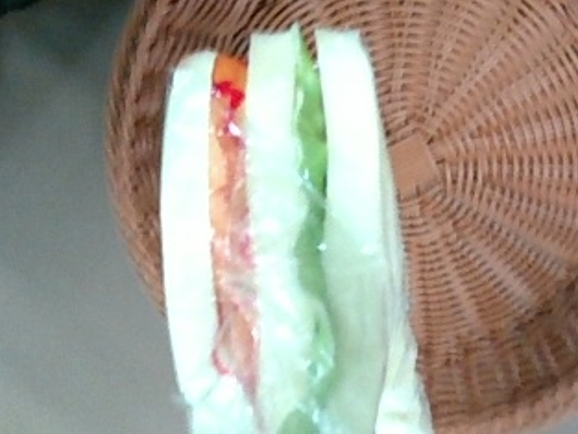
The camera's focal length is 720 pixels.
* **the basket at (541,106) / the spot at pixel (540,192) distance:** 45 mm
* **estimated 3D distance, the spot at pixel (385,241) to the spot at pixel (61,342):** 402 mm
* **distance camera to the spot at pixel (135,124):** 371 mm
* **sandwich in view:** yes
